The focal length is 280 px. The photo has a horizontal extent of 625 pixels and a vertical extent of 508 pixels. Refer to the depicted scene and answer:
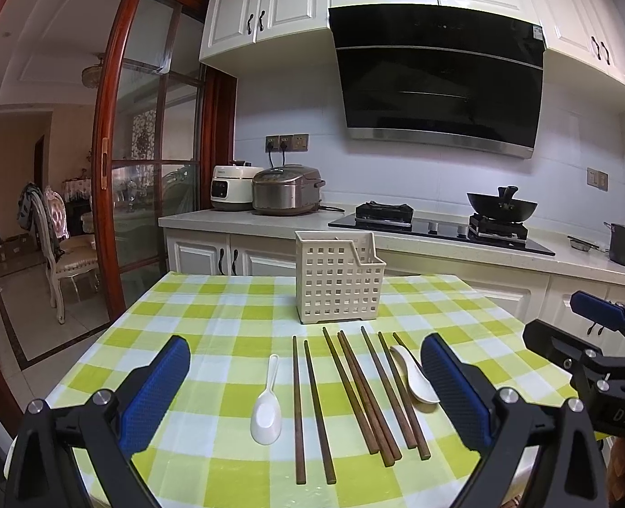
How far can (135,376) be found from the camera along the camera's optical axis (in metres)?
0.077

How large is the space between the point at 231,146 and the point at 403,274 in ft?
4.247

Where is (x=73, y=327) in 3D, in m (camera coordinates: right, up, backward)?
(-1.829, -0.553, -1.506)

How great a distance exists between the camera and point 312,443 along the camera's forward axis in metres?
0.230

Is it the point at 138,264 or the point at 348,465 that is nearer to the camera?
the point at 348,465

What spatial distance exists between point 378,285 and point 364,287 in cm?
2.6

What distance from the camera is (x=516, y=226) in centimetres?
83.1

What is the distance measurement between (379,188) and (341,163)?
9.13 inches

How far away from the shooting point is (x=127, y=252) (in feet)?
3.714

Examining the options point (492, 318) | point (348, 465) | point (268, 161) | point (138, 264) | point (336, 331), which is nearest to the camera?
point (348, 465)

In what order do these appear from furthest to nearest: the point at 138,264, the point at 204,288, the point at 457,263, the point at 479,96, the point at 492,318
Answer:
the point at 138,264, the point at 479,96, the point at 457,263, the point at 204,288, the point at 492,318

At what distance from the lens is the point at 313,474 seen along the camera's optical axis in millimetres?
193

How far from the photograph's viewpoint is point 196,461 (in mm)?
192

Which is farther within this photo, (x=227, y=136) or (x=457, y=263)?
(x=227, y=136)

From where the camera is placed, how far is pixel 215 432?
23.2 cm

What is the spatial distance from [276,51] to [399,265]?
1173 millimetres

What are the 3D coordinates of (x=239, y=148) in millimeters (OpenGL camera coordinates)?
(-442, 644, -1574)

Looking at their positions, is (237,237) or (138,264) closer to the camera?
(237,237)

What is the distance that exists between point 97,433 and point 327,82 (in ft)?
5.197

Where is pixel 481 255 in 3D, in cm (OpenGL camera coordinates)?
(48.2, -0.1, -69.4)

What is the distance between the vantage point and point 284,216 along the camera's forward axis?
1.146 m

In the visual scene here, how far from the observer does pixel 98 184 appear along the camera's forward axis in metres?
0.896

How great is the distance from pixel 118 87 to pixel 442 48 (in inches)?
54.33
